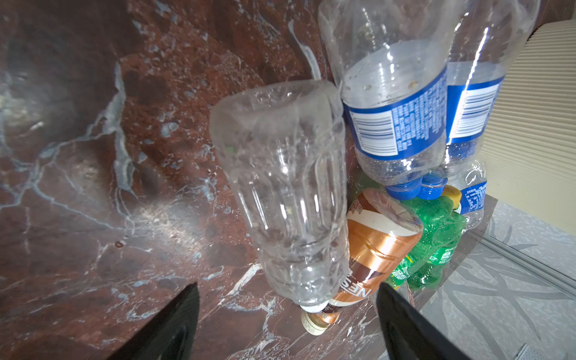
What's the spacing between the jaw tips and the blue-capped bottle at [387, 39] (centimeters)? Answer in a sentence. I'd put it at 11.1cm.
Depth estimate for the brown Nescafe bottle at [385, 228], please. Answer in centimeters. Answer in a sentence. The camera is 15.9cm from the brown Nescafe bottle at [385, 228].
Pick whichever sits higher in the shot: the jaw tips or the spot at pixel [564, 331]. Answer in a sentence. In the shot, the jaw tips appear higher than the spot at pixel [564, 331].
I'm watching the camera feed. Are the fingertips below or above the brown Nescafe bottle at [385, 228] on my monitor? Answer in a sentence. The fingertips appear below the brown Nescafe bottle at [385, 228] in the photo.
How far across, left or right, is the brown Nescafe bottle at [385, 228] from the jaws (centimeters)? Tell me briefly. 7.9cm right.
